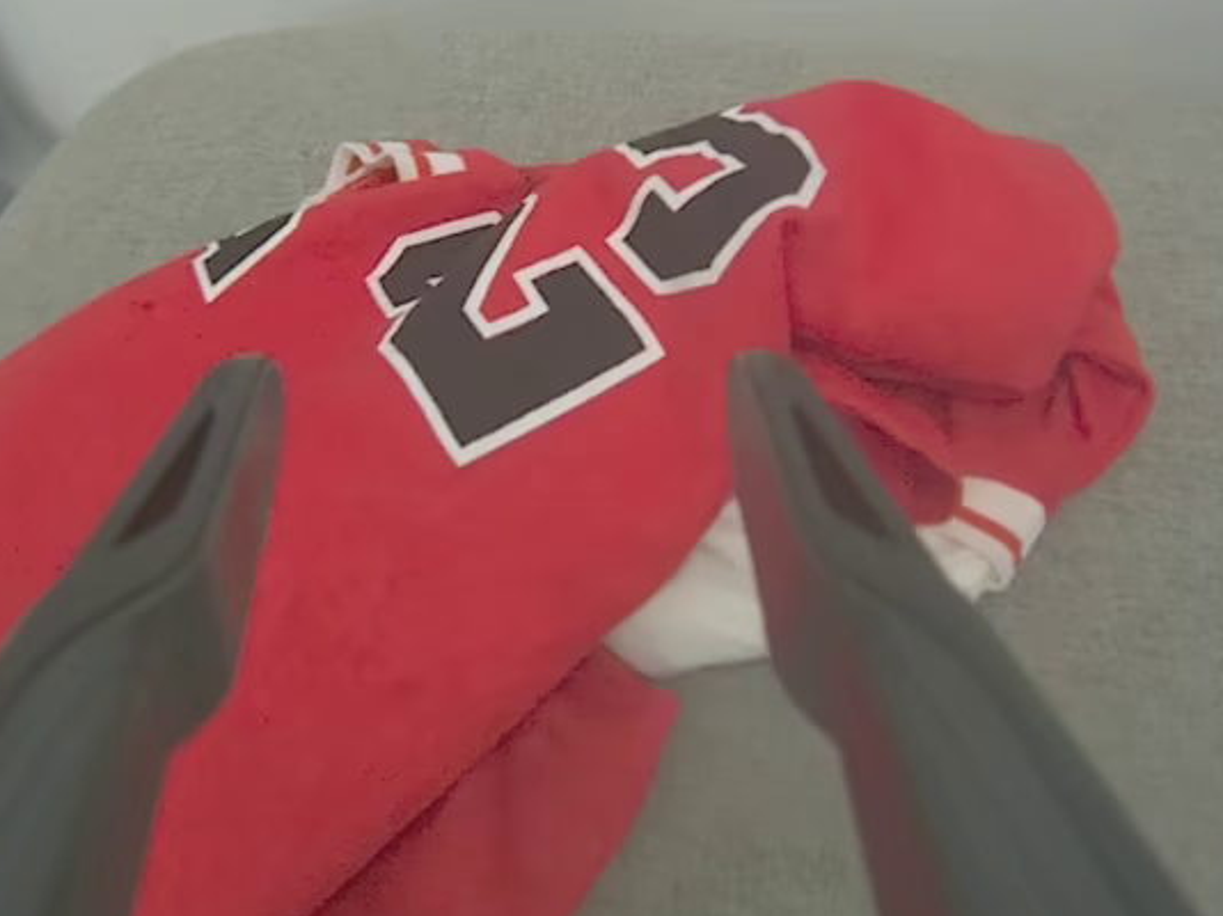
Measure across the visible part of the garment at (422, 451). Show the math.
Real size: about 14.4 cm
Endpoints: (268, 220), (645, 785)
Apparent size = sqrt((645 - 268)^2 + (785 - 220)^2) = 679 px
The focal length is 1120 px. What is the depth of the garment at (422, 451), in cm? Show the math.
Distance from the camera = focal length * real size / apparent size = 1120 * 14.4 / 679 = 23.8 cm
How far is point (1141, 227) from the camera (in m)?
0.289
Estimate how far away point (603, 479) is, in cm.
20.1
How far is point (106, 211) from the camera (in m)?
0.327
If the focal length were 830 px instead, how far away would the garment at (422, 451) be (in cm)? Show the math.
Distance from the camera = focal length * real size / apparent size = 830 * 14.4 / 679 = 17.6 cm
